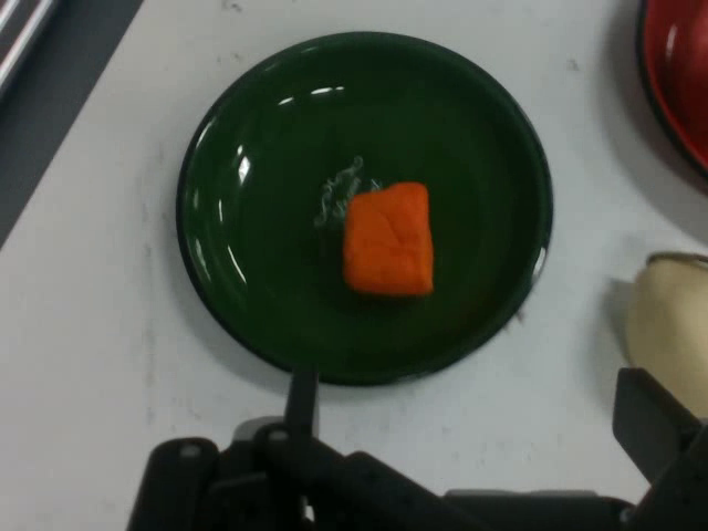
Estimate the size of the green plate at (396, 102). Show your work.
Actual span ≈ 22.1 cm
Opposite edges: (177, 209), (551, 209)
Apparent span = 551 − 177 = 374 px
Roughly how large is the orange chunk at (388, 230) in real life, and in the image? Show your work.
Actual span ≈ 6.0 cm
Opposite edges: (388, 188), (388, 294)
Apparent span = 294 − 188 = 106 px
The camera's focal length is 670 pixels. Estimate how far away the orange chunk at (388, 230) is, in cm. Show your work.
Depth = focal length × actual span ÷ apparent span = 670 × 6.0 ÷ 106 = 37.9 cm
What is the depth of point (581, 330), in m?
0.395
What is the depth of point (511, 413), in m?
0.383
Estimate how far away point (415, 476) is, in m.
0.377
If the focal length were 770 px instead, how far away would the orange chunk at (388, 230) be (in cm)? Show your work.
Depth = focal length × actual span ÷ apparent span = 770 × 6.0 ÷ 106 = 43.6 cm
